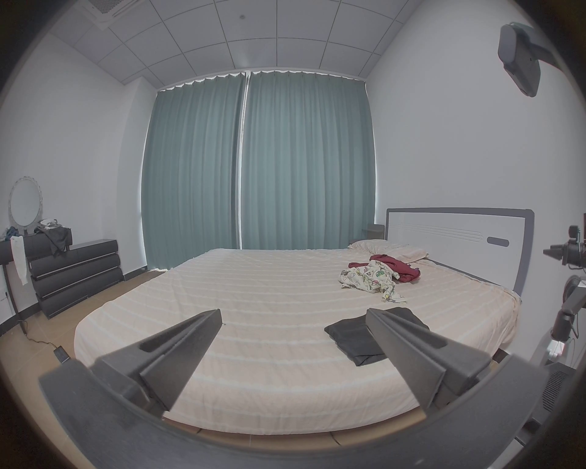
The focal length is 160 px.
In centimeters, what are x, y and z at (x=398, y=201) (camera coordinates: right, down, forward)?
(115.2, -35.7, 150.7)

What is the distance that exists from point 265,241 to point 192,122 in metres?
1.947

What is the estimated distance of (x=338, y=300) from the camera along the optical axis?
650 mm

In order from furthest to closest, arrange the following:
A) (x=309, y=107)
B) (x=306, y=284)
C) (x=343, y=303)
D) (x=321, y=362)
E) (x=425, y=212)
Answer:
(x=309, y=107)
(x=425, y=212)
(x=306, y=284)
(x=343, y=303)
(x=321, y=362)

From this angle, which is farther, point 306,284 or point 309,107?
point 309,107

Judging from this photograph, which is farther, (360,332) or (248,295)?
(248,295)

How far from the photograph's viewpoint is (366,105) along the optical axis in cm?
179.1

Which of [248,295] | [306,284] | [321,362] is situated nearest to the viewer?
[321,362]

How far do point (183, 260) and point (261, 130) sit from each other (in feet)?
6.612

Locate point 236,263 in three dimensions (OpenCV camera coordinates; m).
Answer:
(-0.429, 0.218, 1.173)

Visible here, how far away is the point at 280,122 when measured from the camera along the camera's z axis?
177.2cm

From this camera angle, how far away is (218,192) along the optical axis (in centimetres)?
183.2

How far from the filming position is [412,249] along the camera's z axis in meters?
1.135

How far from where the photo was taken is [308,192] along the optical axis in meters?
1.911

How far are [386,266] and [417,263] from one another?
582 mm

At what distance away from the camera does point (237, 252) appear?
1516mm

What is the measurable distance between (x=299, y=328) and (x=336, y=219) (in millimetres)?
1676

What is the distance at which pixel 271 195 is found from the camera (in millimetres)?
1882

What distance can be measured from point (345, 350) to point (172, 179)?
8.136 feet

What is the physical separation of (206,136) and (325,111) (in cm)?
162.0

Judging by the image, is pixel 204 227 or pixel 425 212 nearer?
pixel 425 212

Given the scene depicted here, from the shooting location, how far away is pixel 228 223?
1886 mm

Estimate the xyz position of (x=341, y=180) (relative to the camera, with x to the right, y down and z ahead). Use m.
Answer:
(0.633, -0.692, 1.927)
